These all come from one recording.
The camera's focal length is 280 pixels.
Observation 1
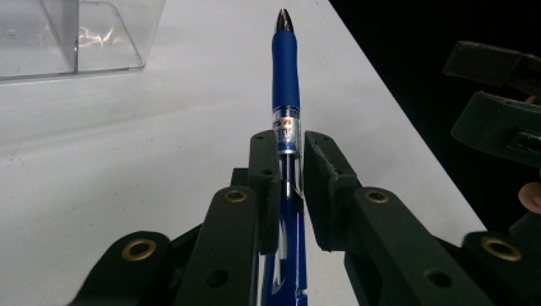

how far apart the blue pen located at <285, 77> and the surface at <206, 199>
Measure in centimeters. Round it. The 3D distance between the blue pen located at <285, 77> and the surface at <206, 199> comes to 10cm.
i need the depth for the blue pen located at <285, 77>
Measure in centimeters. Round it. In camera coordinates, the blue pen located at <285, 77> has a depth of 10cm.
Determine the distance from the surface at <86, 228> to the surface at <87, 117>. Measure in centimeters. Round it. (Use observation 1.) Going straight from the surface at <86, 228> to the surface at <87, 117> covers 6cm.
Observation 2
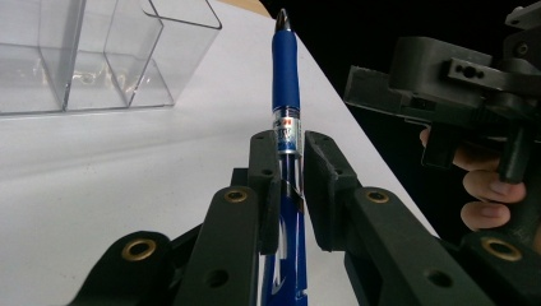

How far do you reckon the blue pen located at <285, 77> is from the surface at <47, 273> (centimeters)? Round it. The Euclidean distance from the blue pen located at <285, 77> to the surface at <47, 273> measures 15cm.
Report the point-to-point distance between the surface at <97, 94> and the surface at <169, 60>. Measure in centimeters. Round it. Going straight from the surface at <97, 94> to the surface at <169, 60> covers 5cm.
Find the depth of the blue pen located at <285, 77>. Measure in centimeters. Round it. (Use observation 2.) The image puts the blue pen located at <285, 77> at a depth of 10cm.
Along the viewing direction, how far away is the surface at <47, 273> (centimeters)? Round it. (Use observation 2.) The surface at <47, 273> is at a depth of 13cm.
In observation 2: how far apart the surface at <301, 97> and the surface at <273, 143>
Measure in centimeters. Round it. The 3D distance between the surface at <301, 97> and the surface at <273, 143> comes to 31cm.
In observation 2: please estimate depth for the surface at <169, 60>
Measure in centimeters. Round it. The camera depth at the surface at <169, 60> is 19cm.
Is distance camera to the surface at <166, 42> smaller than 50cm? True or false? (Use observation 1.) true
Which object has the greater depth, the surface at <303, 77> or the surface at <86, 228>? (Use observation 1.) Depth comparison of the surface at <303, 77> and the surface at <86, 228>: the farther is the surface at <303, 77>.
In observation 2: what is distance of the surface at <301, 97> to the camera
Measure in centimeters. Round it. The camera is separated from the surface at <301, 97> by 39cm.
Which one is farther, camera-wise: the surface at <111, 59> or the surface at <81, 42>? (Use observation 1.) Between the surface at <111, 59> and the surface at <81, 42>, the one lying at greater depth is the surface at <111, 59>.
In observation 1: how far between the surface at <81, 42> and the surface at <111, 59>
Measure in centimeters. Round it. The direct distance between the surface at <81, 42> and the surface at <111, 59> works out to 2cm.
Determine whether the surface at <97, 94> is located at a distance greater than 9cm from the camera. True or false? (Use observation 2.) true
